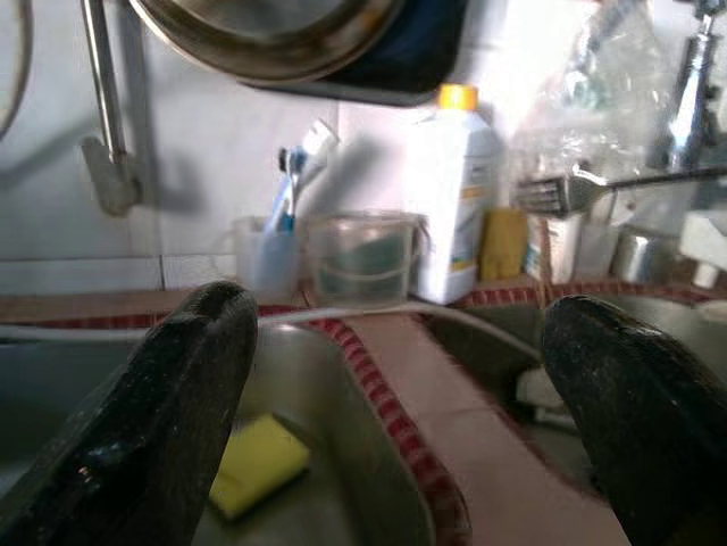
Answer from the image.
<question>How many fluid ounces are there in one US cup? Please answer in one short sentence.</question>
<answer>There are eight fluid ounces in one US cup.</answer>
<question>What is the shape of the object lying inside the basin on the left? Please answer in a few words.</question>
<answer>A rectangular block</answer>
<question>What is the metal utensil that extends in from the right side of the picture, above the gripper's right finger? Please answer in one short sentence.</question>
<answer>It is a fork.</answer>
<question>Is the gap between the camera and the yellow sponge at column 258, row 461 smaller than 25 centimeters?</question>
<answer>no</answer>
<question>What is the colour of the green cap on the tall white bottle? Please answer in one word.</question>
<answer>Yellow</answer>
